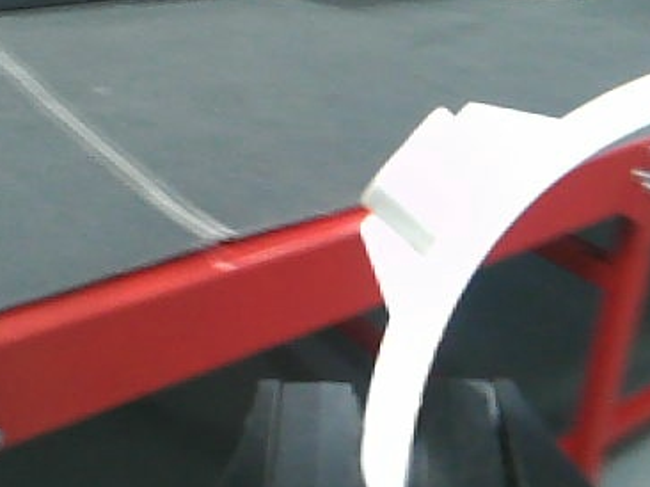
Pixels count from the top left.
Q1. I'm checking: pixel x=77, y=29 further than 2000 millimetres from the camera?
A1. No.

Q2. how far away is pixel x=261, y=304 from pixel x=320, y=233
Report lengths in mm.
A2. 82

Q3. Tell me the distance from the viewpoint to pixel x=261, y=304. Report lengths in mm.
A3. 765

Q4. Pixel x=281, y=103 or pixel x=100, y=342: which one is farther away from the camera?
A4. pixel x=281, y=103

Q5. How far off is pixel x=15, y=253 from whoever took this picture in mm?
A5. 728

